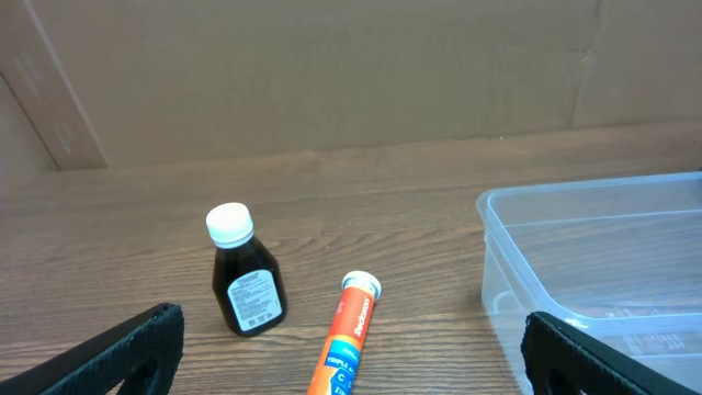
Planning a pinch grasp on the white cap at <230, 224>: how wide is it? In centimeters, please. A rough figure will do. Digits only.
3

Do you know how wide the dark bottle at <247, 281> is? In centimeters, please. A rough figure will do. Digits only.
5

Roughly how far is the white cap at <230, 224> from the dark bottle at <247, 281> in the actual scene? In centimeters, please. A rough figure will do. Digits only.
5

